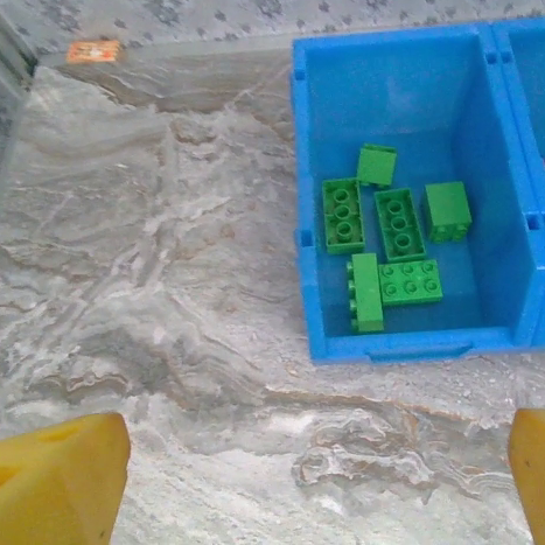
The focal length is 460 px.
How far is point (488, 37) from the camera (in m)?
0.339
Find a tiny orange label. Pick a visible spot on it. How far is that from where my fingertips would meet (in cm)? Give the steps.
Where the fingertips would meet: pixel (316, 437), depth ≈ 9.3 cm
Tiny orange label: pixel (92, 51), depth ≈ 52.6 cm
Forward = object depth - fingertip depth = 52.6 - 9.3 = 43.3 cm
Right of the fingertips ≈ -25.4 cm
Down from the fingertips ≈ -28.3 cm
Straight-line distance = √(forward² + right² + down²) = √(43.3² + (-25.4)² + (-28.3)²) = 57.6 cm
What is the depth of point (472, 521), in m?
0.324
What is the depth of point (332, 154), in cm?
43.9
